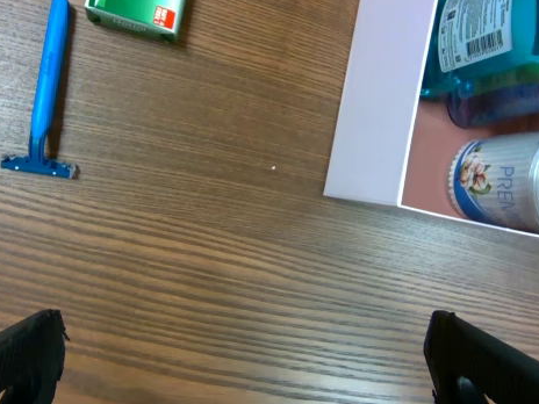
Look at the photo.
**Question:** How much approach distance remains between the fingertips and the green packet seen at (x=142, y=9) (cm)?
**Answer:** 18.8 cm in the pointing direction.

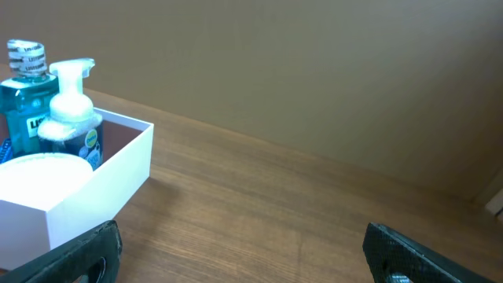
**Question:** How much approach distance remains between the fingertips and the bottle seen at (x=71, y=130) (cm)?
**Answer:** 18.9 cm in the pointing direction.

